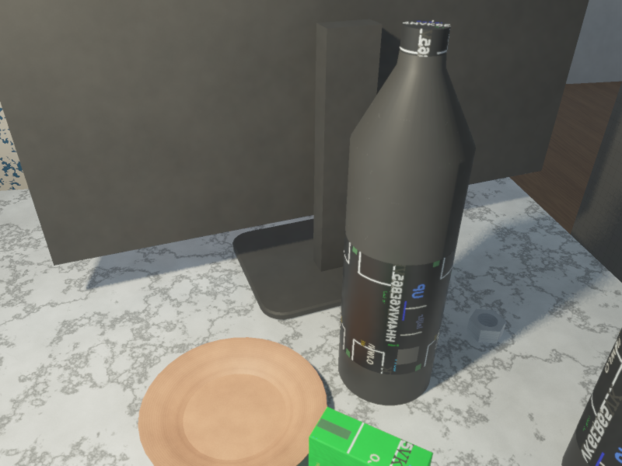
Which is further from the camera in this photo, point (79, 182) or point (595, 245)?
point (595, 245)

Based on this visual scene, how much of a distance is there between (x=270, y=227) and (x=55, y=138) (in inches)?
11.80

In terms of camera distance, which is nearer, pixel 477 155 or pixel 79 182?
pixel 79 182

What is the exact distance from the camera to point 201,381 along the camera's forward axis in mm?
473

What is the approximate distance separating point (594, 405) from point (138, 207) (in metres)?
0.422

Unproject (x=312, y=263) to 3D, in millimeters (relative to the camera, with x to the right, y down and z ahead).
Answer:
(1, 37, 619)

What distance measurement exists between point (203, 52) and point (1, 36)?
154mm

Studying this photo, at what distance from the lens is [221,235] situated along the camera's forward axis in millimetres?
686

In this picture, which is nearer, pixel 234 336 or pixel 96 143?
pixel 96 143

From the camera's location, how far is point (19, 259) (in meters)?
0.637

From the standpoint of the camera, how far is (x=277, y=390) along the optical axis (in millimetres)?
468

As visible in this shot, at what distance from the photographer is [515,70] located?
0.591 meters

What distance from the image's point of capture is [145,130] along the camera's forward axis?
1.551 feet

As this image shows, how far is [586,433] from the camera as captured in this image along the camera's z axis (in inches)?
14.58

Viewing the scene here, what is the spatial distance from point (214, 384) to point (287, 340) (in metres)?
0.088

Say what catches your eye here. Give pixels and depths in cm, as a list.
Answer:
- bottle [403,221]: 35.5 cm
- plate [232,406]: 45.2 cm
- monitor [251,117]: 50.4 cm

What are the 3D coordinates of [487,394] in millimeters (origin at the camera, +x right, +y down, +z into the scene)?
(160, 147, 471)

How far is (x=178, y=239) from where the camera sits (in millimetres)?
544
